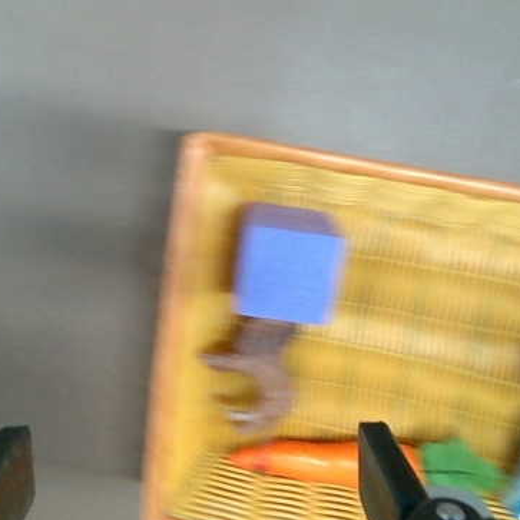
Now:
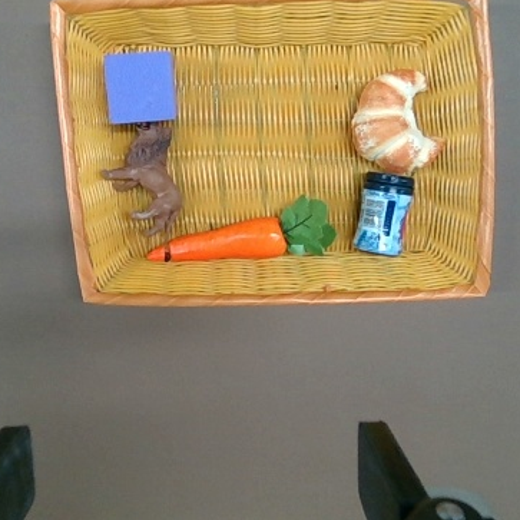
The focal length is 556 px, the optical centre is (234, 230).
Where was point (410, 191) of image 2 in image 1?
out of view
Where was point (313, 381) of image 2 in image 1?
out of view
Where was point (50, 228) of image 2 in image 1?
[114, 389]
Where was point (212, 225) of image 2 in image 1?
[324, 431]
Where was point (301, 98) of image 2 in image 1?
[481, 301]
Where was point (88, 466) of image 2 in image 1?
out of view
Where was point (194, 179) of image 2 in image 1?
[314, 372]
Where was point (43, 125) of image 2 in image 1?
[132, 260]
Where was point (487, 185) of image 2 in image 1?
out of view
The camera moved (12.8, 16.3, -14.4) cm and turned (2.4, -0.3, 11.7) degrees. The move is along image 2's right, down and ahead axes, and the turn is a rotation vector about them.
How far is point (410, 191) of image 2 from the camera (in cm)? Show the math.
In image 1: out of view, so can't triangulate
Depth ≈ 52.8 cm
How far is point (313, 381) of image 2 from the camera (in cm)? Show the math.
In image 1: out of view, so can't triangulate
Depth ≈ 58.6 cm
